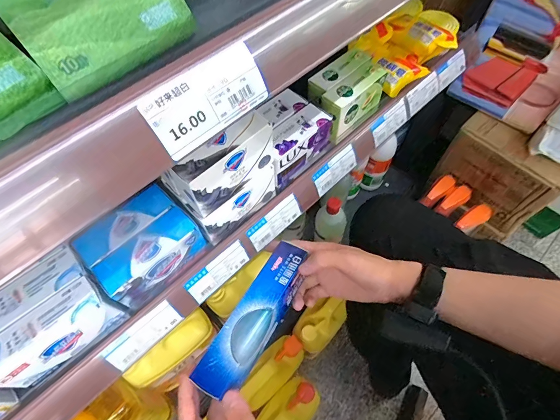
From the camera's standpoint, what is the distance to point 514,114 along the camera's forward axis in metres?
0.684

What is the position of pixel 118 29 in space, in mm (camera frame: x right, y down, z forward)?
(-82, -91, 171)

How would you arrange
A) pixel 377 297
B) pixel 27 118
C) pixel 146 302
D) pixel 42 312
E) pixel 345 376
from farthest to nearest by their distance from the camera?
pixel 345 376 → pixel 377 297 → pixel 146 302 → pixel 42 312 → pixel 27 118

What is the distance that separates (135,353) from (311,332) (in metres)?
0.375

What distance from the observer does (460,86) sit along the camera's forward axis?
2.383 feet

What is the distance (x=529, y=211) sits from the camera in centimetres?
68.3

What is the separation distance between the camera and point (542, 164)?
0.639 m

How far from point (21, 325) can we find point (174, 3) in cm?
29.1

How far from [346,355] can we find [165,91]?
79.8 centimetres

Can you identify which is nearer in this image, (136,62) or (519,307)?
(136,62)

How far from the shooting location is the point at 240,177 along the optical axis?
33.4 cm

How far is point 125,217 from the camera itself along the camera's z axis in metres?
0.337

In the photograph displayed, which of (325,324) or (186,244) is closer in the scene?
(186,244)

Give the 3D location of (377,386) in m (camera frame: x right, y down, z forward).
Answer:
(0.230, 0.417, 0.797)

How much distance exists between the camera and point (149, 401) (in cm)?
55.3

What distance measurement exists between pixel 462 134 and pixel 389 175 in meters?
0.248

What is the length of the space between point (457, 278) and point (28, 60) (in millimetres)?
420

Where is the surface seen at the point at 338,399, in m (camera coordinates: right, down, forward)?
(0.136, 0.445, 0.792)

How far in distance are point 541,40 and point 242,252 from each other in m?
0.633

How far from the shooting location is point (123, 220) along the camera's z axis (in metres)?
0.336

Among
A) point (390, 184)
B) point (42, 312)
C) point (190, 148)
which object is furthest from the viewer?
point (390, 184)

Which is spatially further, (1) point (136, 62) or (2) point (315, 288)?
(2) point (315, 288)

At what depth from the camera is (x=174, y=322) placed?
38.3 centimetres
